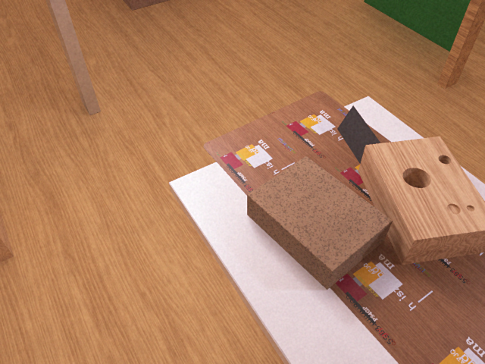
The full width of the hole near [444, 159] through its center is 2.3 centimeters.
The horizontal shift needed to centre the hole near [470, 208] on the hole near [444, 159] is 11.4 centimeters.
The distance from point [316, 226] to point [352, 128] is 29.9 centimeters.
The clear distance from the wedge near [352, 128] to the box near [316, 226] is 11.1 centimeters.
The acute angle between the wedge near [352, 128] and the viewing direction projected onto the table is 16°.
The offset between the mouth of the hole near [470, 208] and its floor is 0.5 centimeters.
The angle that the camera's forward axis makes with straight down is 42°.
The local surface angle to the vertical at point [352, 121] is 24°.
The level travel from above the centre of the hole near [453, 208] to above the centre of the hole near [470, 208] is 2.8 centimeters.
